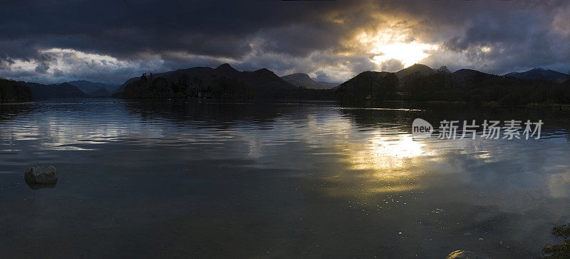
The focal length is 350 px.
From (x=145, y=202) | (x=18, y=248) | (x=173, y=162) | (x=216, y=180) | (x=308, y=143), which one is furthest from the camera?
(x=308, y=143)

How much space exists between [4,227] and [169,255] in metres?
5.65

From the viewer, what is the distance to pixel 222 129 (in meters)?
40.2

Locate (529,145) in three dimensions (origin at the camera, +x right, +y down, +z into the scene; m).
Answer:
(19.24, 1.29, 27.94)

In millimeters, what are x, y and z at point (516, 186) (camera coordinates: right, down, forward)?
(9938, 2450, 15227)

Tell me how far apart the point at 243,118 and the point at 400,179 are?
46219 mm

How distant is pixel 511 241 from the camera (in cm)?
946

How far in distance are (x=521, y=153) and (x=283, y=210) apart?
2058 centimetres

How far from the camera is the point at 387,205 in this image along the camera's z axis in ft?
40.8

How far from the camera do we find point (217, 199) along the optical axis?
43.3 ft

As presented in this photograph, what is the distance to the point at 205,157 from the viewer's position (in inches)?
872

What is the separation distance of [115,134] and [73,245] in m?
28.2

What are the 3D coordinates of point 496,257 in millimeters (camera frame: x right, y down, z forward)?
(5151, 3099, 8609)

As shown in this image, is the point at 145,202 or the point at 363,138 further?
the point at 363,138

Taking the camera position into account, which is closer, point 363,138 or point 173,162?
point 173,162

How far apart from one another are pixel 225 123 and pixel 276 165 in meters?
31.0

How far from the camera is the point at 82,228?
10320 millimetres

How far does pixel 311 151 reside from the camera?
24562 millimetres

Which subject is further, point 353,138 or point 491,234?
point 353,138

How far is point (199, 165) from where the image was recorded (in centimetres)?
1966

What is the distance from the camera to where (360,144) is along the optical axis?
92.5 feet

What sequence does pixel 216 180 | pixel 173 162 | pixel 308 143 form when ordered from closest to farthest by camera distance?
pixel 216 180 → pixel 173 162 → pixel 308 143

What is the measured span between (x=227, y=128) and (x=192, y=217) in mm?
31077
